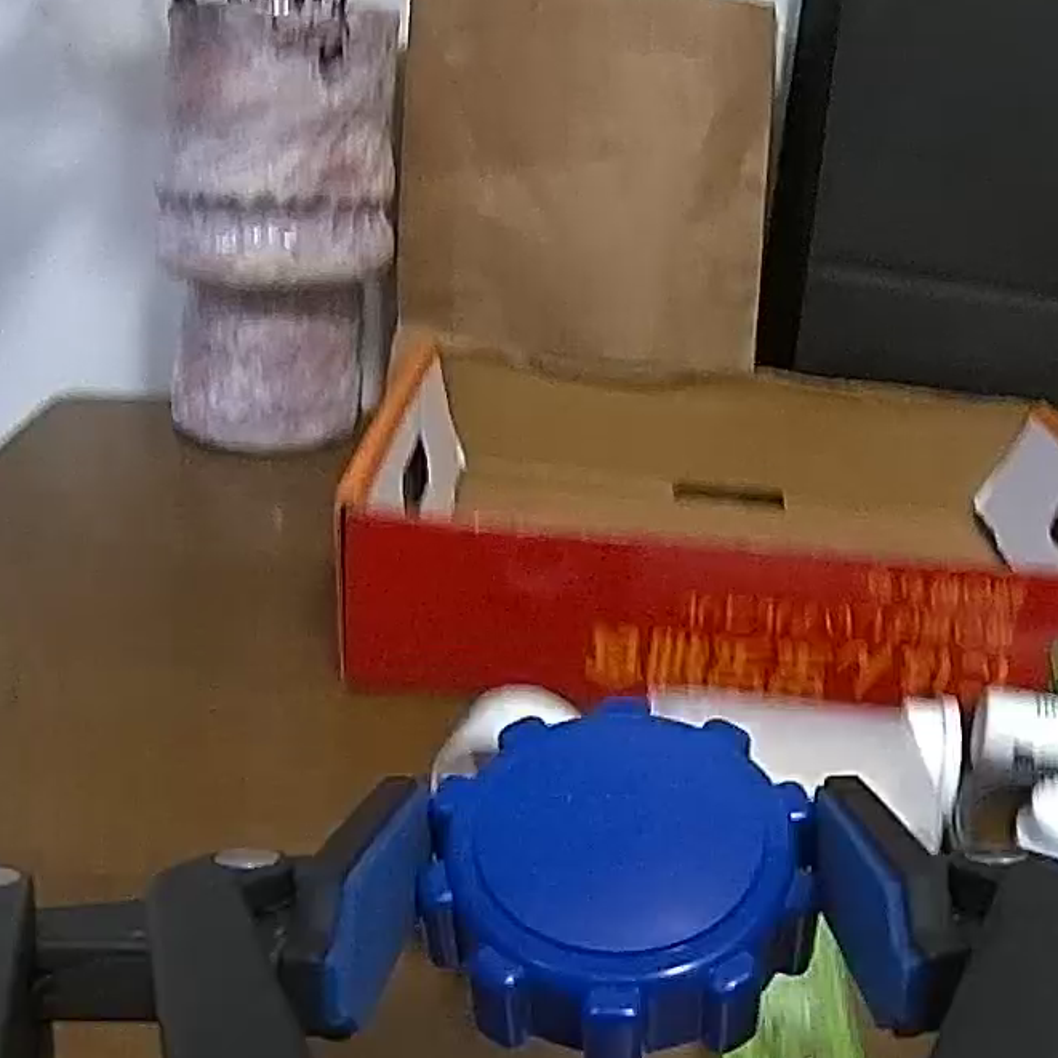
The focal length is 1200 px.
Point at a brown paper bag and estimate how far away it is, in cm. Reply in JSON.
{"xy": [583, 132], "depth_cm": 63.2}
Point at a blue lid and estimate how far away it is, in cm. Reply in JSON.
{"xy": [618, 890], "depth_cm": 13.3}
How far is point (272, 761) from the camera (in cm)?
37.5
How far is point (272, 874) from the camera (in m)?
0.11
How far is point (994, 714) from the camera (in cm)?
40.0
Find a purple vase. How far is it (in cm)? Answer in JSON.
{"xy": [280, 95], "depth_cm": 55.1}
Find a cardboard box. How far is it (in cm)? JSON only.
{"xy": [681, 593], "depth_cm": 40.6}
